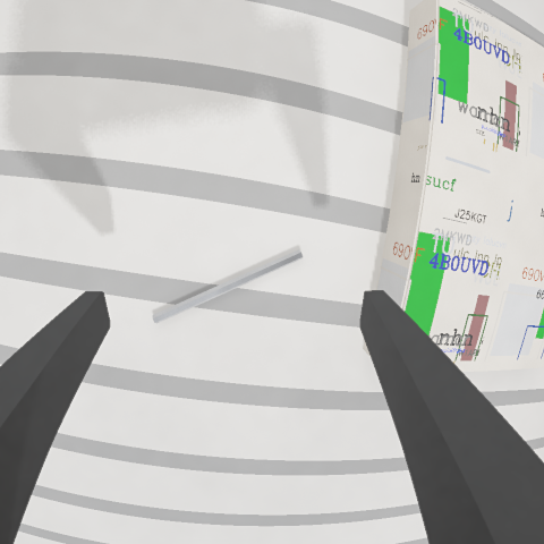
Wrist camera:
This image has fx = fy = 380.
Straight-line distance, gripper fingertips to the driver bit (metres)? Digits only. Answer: 0.045
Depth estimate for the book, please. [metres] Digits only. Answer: 0.157
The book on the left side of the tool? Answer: No.
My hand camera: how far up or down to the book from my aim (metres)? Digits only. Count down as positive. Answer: -0.038
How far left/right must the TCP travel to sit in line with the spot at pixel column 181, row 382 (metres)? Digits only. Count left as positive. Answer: +0.031
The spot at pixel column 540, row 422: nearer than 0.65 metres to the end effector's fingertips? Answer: Yes.
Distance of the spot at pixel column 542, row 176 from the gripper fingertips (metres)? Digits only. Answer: 0.180
